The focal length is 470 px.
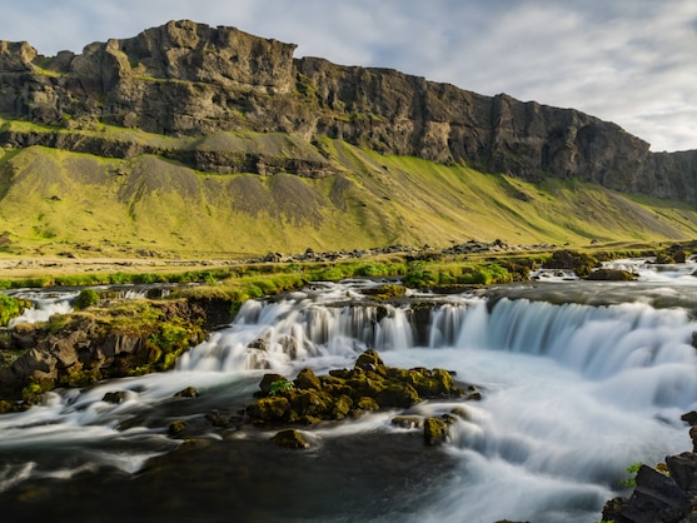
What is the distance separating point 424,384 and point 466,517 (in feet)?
24.9

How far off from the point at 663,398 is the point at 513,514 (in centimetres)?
975

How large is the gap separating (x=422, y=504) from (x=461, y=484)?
1598 mm

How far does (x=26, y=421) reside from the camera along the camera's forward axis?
19.3 m

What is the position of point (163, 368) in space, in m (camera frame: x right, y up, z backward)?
(-9.90, -5.75, -25.46)

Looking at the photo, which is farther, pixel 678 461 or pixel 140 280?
pixel 140 280

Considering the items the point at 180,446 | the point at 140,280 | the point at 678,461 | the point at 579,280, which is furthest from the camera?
the point at 140,280

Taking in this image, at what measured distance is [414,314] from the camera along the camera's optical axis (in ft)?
98.8

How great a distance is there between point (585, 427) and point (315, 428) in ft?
32.0

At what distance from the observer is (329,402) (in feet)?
60.5

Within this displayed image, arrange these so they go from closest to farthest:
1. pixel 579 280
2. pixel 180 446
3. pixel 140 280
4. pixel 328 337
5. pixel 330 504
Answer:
pixel 330 504, pixel 180 446, pixel 328 337, pixel 579 280, pixel 140 280

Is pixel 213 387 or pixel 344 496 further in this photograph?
pixel 213 387

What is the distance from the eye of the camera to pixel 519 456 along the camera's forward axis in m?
15.5

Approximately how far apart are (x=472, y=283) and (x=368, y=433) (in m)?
28.2

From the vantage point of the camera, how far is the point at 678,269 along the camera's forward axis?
50600 mm

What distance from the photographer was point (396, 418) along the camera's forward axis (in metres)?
17.5

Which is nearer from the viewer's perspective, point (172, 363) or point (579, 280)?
point (172, 363)

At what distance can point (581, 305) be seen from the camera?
2785cm

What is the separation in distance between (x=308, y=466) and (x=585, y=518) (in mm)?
8016

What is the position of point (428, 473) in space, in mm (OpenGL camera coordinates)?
(2483, -6567, -14412)

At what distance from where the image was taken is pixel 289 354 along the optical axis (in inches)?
1075

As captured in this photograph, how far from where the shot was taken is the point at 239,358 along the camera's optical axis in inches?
1030

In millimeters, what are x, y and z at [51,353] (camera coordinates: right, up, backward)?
(-14044, -4377, -22722)
